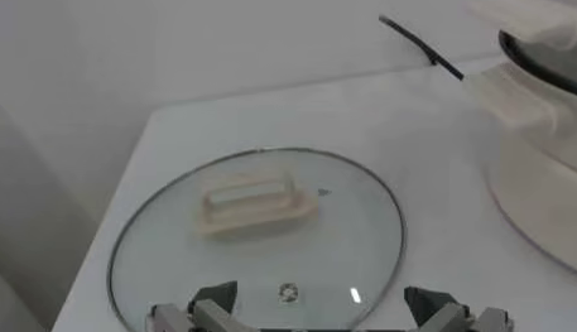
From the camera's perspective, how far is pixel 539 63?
0.286 m

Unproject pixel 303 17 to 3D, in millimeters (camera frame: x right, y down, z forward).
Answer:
(22, -212, 606)

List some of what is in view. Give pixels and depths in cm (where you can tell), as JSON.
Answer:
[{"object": "glass lid", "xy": [256, 248]}, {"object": "desk", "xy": [424, 148], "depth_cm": 47.8}]

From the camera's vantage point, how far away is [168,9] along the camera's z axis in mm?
588

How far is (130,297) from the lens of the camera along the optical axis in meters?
0.355

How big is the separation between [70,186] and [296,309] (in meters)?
0.569

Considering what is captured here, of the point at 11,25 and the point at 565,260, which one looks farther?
the point at 11,25

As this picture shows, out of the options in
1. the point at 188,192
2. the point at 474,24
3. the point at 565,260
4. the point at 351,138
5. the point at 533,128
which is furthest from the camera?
the point at 474,24

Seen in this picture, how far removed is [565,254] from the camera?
0.307 meters

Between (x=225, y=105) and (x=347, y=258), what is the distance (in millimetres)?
366

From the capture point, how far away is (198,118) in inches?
24.35

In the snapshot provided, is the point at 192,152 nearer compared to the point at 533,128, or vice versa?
the point at 533,128

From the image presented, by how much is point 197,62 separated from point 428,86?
34.1 centimetres

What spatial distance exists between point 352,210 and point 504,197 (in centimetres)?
13.7

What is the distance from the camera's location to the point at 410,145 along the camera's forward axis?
1.590ft

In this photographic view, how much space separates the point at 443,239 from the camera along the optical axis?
36.2cm

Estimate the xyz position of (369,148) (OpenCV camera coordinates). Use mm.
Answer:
(96, -20, 494)

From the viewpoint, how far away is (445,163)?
448mm
